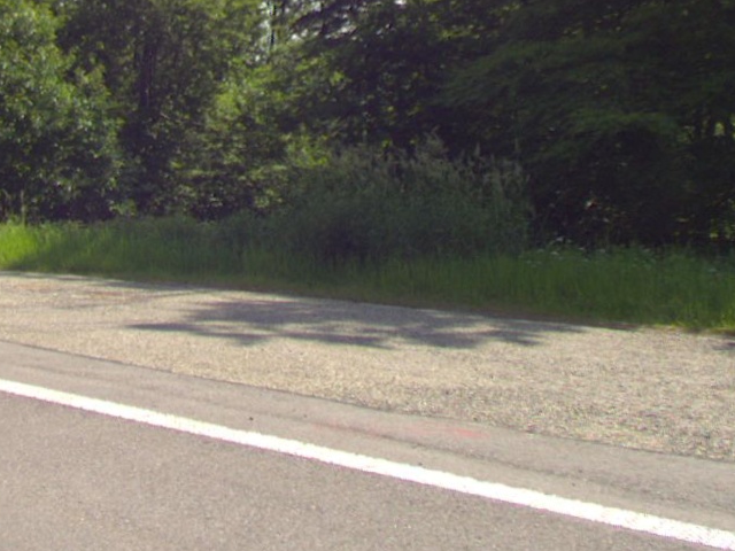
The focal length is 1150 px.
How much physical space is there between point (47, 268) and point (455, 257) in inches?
246

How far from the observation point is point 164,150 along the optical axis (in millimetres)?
32573

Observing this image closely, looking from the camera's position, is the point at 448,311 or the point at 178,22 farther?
the point at 178,22

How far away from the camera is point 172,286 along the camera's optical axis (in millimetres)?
16412

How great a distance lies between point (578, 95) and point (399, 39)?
37.0 feet

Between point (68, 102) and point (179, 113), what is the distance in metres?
13.0

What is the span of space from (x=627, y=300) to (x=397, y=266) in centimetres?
317

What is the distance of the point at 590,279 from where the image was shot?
15935 millimetres

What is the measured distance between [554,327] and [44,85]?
13.8 m

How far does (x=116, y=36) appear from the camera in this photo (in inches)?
1234

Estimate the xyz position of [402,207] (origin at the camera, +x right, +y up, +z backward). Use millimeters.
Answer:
(486, 1003, -17636)

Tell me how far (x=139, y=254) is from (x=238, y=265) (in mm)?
1611

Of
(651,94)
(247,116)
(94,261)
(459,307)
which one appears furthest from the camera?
(247,116)

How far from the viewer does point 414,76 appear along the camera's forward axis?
37200 mm

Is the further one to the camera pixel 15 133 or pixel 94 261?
pixel 15 133

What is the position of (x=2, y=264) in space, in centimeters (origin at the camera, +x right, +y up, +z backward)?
(-583, 9, -1791)

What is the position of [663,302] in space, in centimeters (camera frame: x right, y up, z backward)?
(352, -26, -1537)

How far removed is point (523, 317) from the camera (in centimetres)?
1488

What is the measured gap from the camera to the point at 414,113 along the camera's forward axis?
37813mm

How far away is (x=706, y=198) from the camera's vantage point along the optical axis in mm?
22914

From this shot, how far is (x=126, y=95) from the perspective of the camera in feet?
113

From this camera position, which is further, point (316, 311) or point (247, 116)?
point (247, 116)

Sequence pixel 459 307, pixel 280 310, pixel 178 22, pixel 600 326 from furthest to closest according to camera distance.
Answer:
1. pixel 178 22
2. pixel 459 307
3. pixel 600 326
4. pixel 280 310
